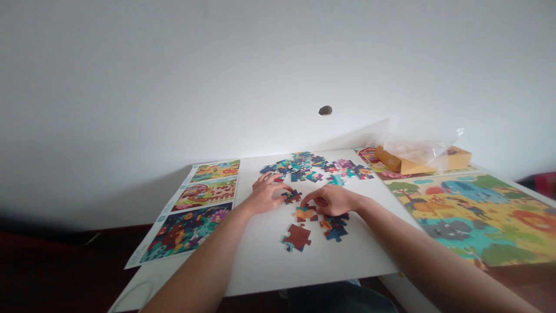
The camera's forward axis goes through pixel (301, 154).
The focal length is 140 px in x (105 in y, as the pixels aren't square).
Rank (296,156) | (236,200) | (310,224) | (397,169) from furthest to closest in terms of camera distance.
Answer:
(296,156) > (397,169) > (236,200) > (310,224)

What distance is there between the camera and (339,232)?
0.279m

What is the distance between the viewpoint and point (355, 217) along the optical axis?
30.4 cm

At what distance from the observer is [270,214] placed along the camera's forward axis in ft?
1.057

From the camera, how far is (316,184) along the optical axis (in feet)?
1.310

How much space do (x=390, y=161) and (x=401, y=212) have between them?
0.652 feet

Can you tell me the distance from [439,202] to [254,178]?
498mm

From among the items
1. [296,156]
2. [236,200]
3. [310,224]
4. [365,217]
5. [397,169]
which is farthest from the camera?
[296,156]

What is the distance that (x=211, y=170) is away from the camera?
0.486 m

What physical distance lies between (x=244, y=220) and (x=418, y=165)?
49.5cm

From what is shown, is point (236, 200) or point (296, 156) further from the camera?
point (296, 156)

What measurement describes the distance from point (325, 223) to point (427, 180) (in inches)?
13.23

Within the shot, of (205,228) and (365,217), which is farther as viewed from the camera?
(205,228)

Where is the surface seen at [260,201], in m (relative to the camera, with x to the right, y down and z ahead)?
(-0.091, 0.139, 0.302)

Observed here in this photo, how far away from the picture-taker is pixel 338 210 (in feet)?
0.888

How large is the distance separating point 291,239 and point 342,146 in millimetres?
435

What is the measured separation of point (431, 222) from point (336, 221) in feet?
0.641

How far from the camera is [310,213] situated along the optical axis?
320 millimetres

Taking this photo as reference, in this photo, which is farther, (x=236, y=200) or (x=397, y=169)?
(x=397, y=169)

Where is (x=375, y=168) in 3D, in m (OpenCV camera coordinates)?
(0.245, 0.061, 0.444)

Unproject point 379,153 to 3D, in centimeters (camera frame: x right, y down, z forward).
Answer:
(28.0, -0.2, 48.2)

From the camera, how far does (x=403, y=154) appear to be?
389mm

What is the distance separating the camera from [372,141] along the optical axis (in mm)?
535
